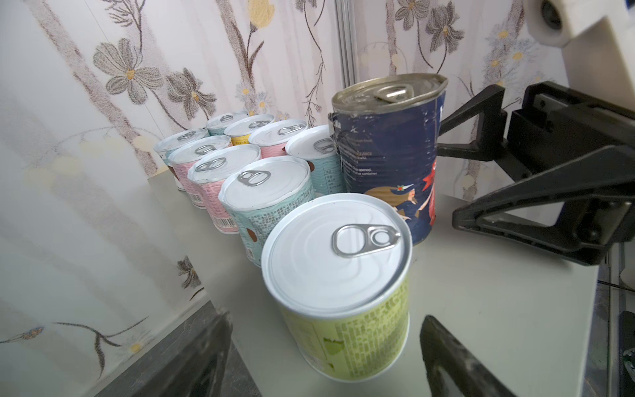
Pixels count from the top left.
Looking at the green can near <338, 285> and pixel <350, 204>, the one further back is pixel <350, 204>.
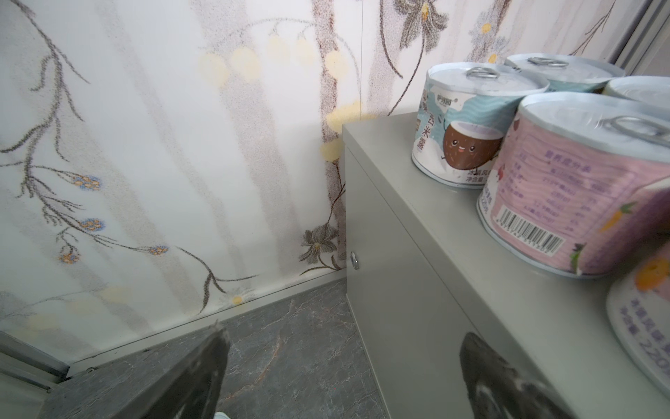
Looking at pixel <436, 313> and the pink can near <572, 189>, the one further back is pixel <436, 313>.
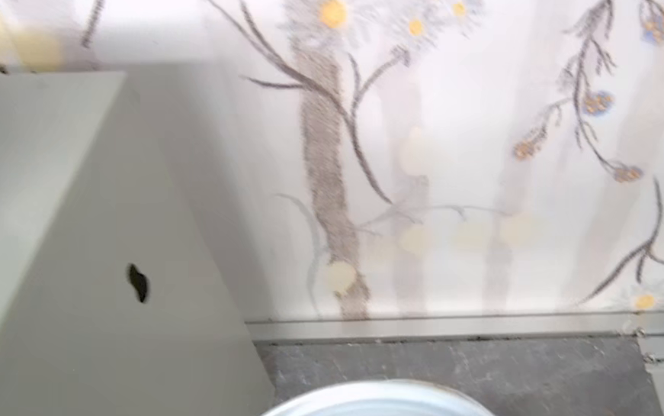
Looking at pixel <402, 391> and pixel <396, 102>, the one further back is pixel <396, 102>.
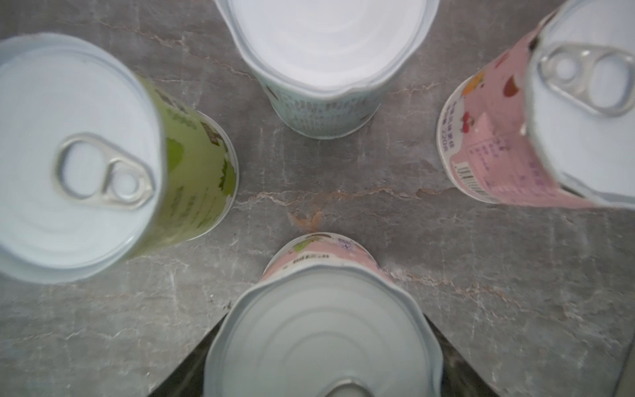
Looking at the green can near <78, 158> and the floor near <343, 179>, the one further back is the floor.
